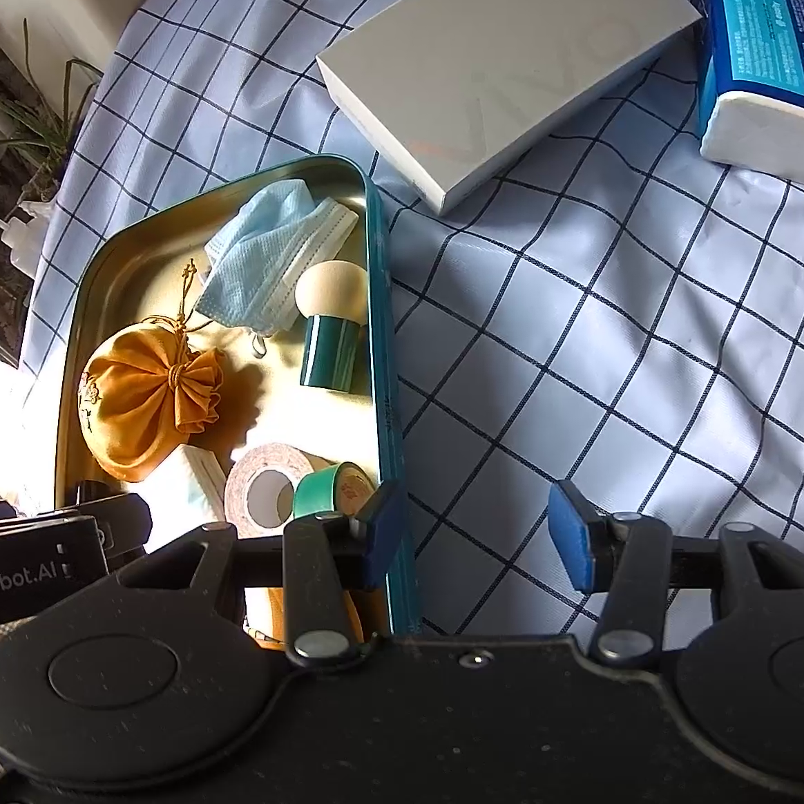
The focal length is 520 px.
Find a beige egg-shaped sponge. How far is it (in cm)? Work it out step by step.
Pixel: (331, 288)
Edge pixels: (329, 316), (339, 260)
Size in pixels = √((339 − 329)² + (316 − 260)²) = 57 px
True size ≈ 2.5 cm
Depth = focal length × true size ÷ size in pixels = 520 × 2.5 ÷ 57 = 22.8 cm
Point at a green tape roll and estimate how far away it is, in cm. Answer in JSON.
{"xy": [342, 487], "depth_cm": 17.3}
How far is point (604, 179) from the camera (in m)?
0.23
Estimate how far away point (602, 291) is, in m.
0.22
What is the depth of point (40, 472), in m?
0.27
